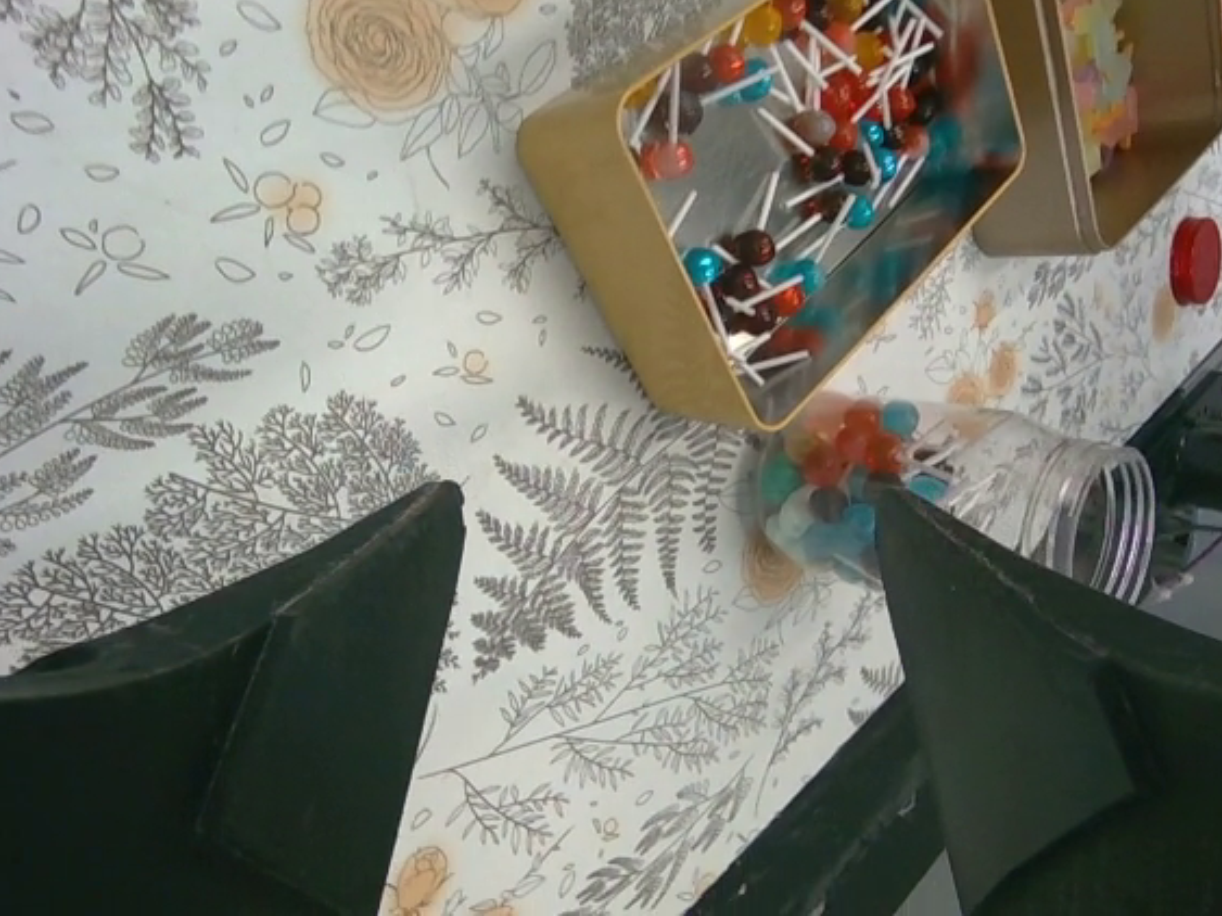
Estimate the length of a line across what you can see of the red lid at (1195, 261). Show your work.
Actual size ≈ 6.1 cm
Edge pixels: (1195, 218), (1195, 304)
Size in the image = 304 − 218 = 86 px
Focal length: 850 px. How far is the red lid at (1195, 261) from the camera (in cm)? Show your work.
Distance = focal length × actual size ÷ size in the image = 850 × 6.1 ÷ 86 = 60.3 cm
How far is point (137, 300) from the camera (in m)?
0.197
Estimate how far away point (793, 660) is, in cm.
36.7
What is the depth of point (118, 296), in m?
0.195
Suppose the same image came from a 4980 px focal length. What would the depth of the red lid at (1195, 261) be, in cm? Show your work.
Distance = focal length × actual size ÷ size in the image = 4980 × 6.1 ÷ 86 = 353.2 cm
